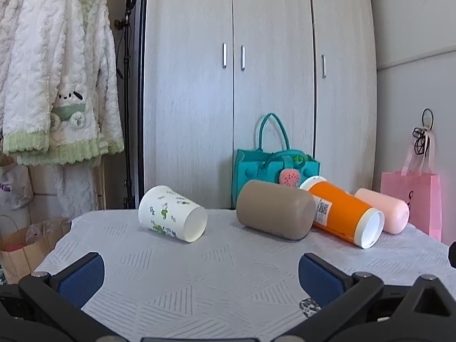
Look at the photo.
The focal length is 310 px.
Could a parallel gripper set to 3.9 cm close around the white paper cup?
a. Yes b. No
b.

I'd like the real length of the white paper cup, please.
a. 9.8 cm b. 21.4 cm
a.

Determine the distance from the white paper cup @ [168, 213] to the teal bag @ [252, 163].
a. 127.6 cm b. 60.0 cm
b.

Depth comparison between the white paper cup and the teal bag: which is farther?
a. the white paper cup b. the teal bag
b.

